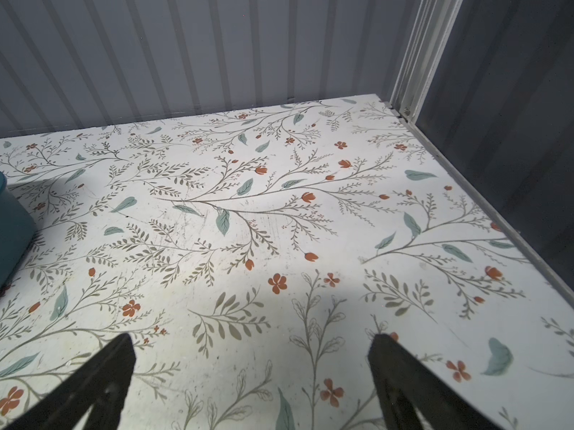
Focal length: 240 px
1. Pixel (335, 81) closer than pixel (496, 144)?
No
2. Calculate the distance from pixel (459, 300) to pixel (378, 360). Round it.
Approx. 15 centimeters
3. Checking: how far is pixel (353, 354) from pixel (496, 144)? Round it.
Approx. 30 centimeters
